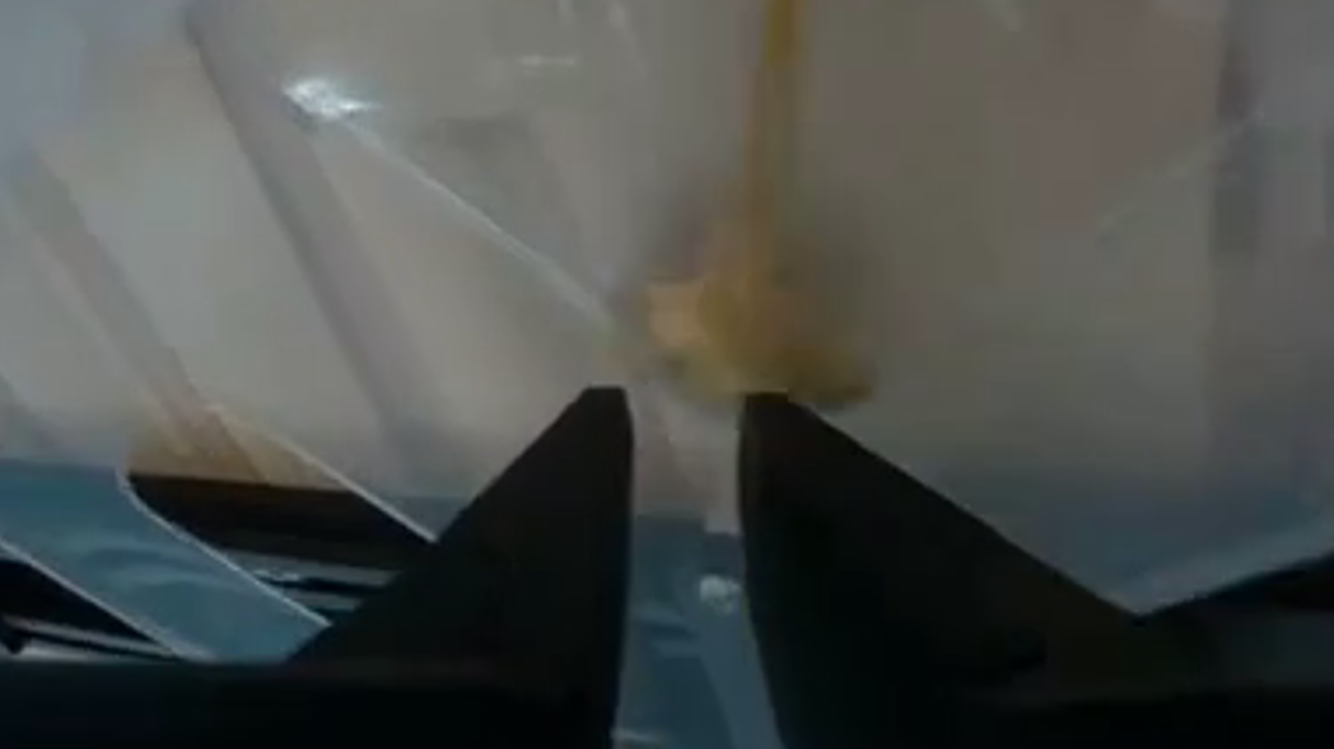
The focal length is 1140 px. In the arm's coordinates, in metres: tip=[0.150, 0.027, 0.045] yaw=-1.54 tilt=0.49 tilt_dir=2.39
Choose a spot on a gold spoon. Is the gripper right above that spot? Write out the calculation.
Gold spoon: at (793, 5)
Spot straight below the gripper: (839, 120)
Offset right in the image ≈ -0.008 m
Offset up in the image ≈ 0.017 m
Image right, in the arm's axes = (cos(yaw), sin(yaw)) = (cos(-1.54), sin(-1.54)) = (0.031, -1.000)
Image up, in the arm's axes = (-sin(yaw), cos(yaw)) = (1.000, 0.031)
Move = offset right × image right + offset up × image up = -0.008 × (0.031, -1.000) + 0.017 × (1.000, 0.031) = (0.017, 0.009) m
Target = tip + move = (0.150, 0.027) + (0.017, 0.009) = (0.167, 0.036) m
Length of the move = √(0.017² + 0.009²) = 0.019 m
Lined up (within 0.02 m)? 0.019 < 0.02, so yes
